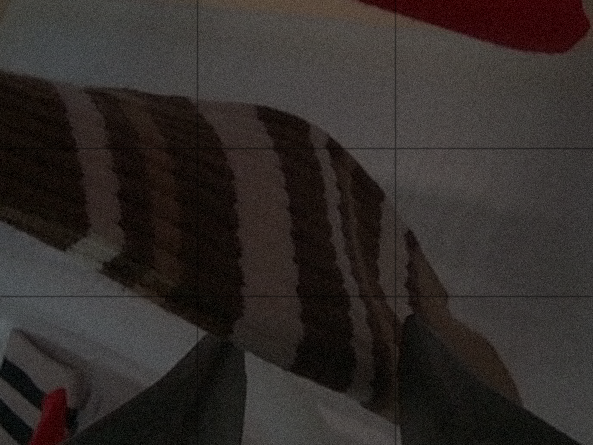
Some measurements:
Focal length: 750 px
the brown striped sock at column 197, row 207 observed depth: 109mm.
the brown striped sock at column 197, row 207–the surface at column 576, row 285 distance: 171mm.
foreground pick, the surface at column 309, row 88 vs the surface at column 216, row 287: The surface at column 216, row 287.
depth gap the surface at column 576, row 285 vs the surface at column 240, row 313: 131mm.
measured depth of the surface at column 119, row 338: 207mm.
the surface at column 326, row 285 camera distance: 122mm.
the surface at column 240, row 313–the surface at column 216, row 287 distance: 6mm.
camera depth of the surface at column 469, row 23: 129mm.
